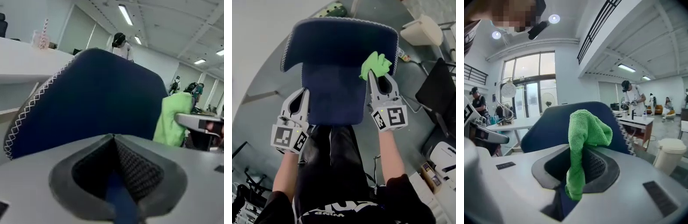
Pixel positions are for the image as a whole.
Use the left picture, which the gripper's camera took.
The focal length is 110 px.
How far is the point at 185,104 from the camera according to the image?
0.818 feet

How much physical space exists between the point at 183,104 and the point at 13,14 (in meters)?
3.320

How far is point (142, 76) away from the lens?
28.0cm

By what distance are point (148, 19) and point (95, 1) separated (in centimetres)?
196.7

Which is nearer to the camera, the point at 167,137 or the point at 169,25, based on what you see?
the point at 167,137

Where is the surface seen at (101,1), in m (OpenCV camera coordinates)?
(-0.354, -3.491, 2.493)

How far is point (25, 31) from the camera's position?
6.197 ft

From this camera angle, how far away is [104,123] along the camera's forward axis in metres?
0.223

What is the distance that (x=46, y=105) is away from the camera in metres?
0.164

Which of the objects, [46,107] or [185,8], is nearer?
[46,107]

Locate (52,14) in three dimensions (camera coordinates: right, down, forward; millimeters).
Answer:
(-1701, -2571, 2130)

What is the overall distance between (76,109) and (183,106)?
0.240 meters

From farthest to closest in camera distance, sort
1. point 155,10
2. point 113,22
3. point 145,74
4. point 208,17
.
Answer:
point 113,22
point 155,10
point 208,17
point 145,74

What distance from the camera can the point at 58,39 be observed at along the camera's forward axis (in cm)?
284.6

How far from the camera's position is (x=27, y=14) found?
1.640 meters

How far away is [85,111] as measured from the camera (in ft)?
0.667

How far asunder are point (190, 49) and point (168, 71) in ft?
4.532

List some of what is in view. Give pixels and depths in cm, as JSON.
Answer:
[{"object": "cloth", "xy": [172, 117], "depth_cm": 26.8}]
